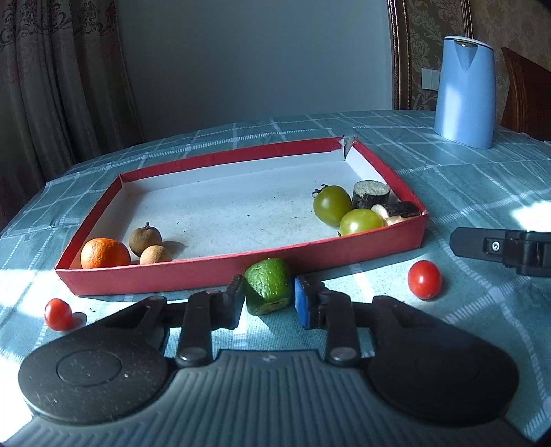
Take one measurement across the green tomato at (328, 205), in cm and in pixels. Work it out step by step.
Real size: about 3.3 cm
Edge pixels: (318, 218), (342, 188)
Apparent size = sqrt((342 - 318)^2 + (218 - 188)^2) = 38 px
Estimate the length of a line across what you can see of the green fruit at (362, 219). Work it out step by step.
Real size: about 3.1 cm
Edge pixels: (339, 224), (380, 216)
Apparent size = sqrt((380 - 339)^2 + (224 - 216)^2) = 42 px
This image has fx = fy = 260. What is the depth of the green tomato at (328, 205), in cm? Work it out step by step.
Depth = focal length * real size / apparent size = 260 * 3.3 / 38 = 22.6 cm
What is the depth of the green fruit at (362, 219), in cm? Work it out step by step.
Depth = focal length * real size / apparent size = 260 * 3.1 / 42 = 19.2 cm
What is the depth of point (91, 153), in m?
0.818
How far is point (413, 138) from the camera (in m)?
0.413
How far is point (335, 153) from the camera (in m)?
0.328
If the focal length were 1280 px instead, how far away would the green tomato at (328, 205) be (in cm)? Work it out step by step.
Depth = focal length * real size / apparent size = 1280 * 3.3 / 38 = 111.2 cm
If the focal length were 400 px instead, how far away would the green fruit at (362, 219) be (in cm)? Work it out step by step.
Depth = focal length * real size / apparent size = 400 * 3.1 / 42 = 29.5 cm
